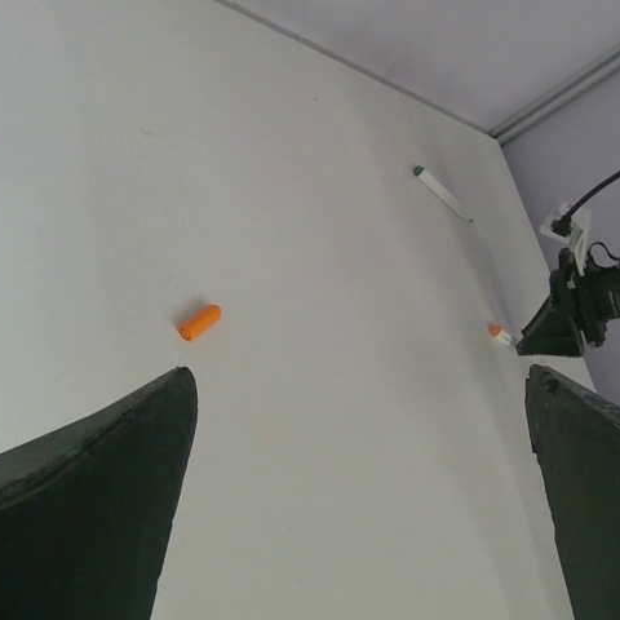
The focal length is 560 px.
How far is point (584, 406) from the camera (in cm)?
11.1
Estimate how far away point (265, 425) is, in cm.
37.7
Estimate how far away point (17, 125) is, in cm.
33.0
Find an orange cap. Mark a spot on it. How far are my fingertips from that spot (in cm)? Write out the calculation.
Where the fingertips would meet: at (361, 378), depth ≈ 14.9 cm
Orange cap: at (206, 317), depth ≈ 36.6 cm
Ahead = object depth - fingertip depth = 36.6 - 14.9 = 21.7 cm
Right of the fingertips ≈ -10.5 cm
Down from the fingertips ≈ -1.4 cm
Straight-line distance = √(ahead² + right² + down²) = √(21.7² + (-10.5)² + (-1.4)²) = 24.1 cm
